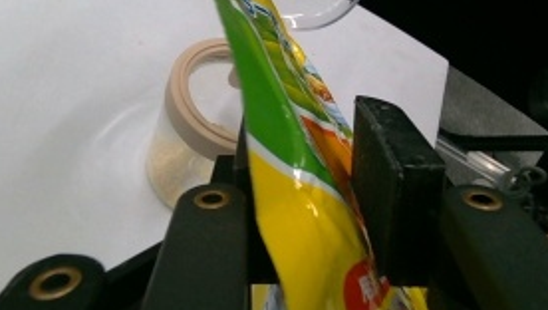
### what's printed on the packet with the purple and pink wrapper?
the packet is green and yellow, not purple and pink

### Can you estimate how far the point at (406, 197) is from the jar at (197, 118)? Report lengths in meters. Digits only.
0.156

### Say how far the point at (445, 205) is from the point at (8, 225). Report lengths in meters. Digits only.
0.254

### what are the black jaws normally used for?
gripping and holding things

### From the camera, how far is the point at (145, 92)? Report lengths in meters. Digits only.
0.327

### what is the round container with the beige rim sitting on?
the white surface

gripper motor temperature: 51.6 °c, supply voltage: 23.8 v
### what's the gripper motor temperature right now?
the gripper motor is at 51.6 °c.

### For this image, determine the depth of the jar at (197, 118). Report lengths in meters. Digits only.
0.218

